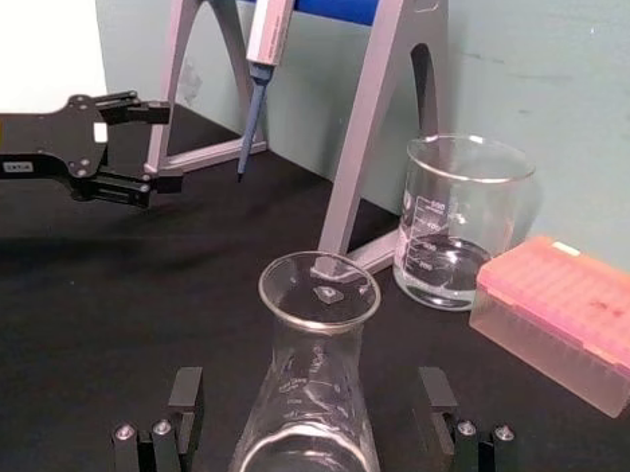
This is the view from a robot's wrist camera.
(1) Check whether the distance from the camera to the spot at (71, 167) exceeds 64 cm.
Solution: Nope.
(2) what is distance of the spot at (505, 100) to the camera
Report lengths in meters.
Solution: 0.44
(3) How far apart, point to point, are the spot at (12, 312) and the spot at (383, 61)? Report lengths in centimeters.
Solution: 33
